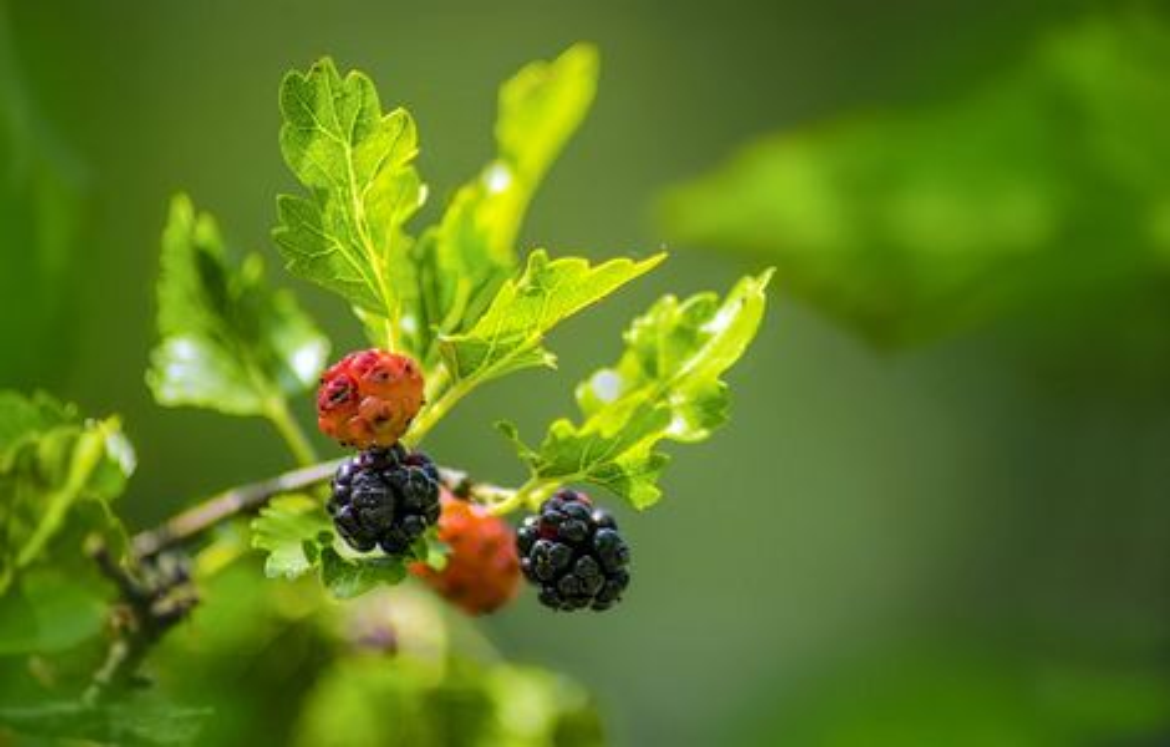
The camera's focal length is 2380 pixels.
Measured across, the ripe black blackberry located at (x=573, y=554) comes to 0.5 inches.
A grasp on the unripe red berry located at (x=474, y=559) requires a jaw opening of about 0.5 inches.
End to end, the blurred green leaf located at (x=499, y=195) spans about 1.6 inches.
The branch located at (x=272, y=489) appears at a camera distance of 10.2 inches.
